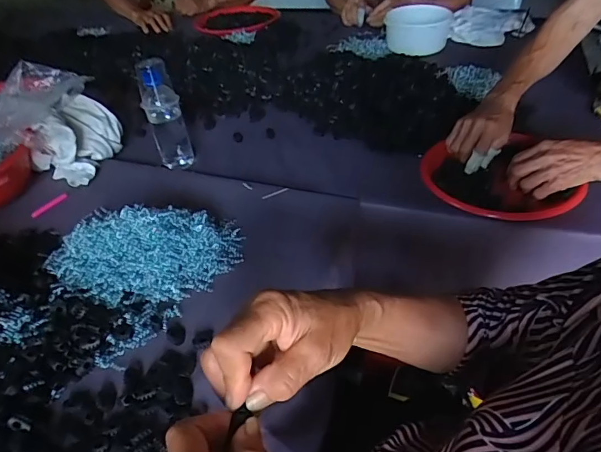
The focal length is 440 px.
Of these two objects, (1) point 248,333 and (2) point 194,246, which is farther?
(2) point 194,246

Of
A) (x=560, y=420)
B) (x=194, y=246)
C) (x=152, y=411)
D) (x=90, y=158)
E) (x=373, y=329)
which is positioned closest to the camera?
(x=560, y=420)

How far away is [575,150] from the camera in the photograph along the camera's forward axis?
625mm

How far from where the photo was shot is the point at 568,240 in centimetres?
63.0

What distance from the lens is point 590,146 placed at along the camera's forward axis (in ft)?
2.04

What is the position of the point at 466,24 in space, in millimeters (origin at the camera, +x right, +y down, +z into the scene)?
(429, -518, 1177)

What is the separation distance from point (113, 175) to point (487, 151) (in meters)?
0.64

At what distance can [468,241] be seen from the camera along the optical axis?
0.68 m

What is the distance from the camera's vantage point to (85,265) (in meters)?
0.56

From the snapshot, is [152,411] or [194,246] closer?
[152,411]

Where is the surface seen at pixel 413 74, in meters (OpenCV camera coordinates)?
(0.245, -0.326, 0.979)

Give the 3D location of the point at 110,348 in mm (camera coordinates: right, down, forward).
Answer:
(-218, 141, 499)

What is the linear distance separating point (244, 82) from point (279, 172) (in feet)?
1.18

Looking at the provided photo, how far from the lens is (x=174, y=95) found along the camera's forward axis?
76.8cm

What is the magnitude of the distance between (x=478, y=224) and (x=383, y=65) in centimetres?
55.4

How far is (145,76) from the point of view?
72.7 centimetres

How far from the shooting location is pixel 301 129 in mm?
920

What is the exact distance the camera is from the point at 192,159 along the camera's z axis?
2.779 feet

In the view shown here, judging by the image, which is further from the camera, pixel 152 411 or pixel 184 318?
pixel 184 318

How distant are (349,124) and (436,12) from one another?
1.638 ft

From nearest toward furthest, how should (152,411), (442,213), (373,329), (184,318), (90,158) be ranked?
(373,329), (152,411), (184,318), (442,213), (90,158)

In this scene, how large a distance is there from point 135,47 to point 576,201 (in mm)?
1123

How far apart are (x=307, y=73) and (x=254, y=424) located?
0.88m
